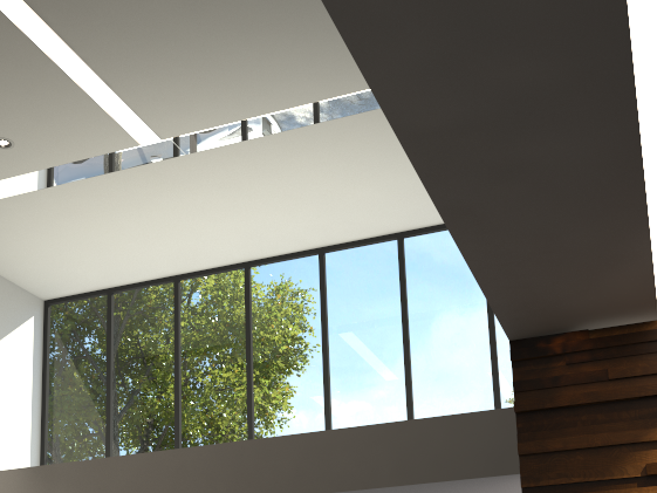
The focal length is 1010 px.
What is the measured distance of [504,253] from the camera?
3.61m

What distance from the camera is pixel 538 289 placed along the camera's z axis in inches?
155

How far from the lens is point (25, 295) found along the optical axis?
11.7 meters

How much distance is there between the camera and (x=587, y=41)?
254 centimetres

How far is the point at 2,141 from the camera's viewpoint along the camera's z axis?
29.3 feet

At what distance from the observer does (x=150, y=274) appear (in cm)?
1149

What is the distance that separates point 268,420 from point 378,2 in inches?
334

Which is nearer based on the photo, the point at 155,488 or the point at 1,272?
the point at 155,488

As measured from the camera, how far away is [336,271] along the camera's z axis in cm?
1090

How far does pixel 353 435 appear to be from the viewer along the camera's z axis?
765cm

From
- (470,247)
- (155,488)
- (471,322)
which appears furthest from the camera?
(471,322)

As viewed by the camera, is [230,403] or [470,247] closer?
[470,247]

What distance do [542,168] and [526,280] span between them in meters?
0.85

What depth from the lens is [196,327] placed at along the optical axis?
36.8 ft

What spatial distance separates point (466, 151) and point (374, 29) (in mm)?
626

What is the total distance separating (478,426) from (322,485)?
1267mm

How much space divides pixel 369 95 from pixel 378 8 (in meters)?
6.16

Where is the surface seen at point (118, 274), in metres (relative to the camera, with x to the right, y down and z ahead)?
(-2.35, 0.32, 11.46)

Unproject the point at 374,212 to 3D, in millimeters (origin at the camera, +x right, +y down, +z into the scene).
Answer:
(450, -312, 10369)

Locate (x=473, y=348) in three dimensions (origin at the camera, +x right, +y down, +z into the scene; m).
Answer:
(1.44, 1.00, 10.06)

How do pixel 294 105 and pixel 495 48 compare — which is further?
pixel 294 105

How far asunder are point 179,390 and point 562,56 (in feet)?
29.2

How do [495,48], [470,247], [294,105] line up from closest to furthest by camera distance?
1. [495,48]
2. [470,247]
3. [294,105]
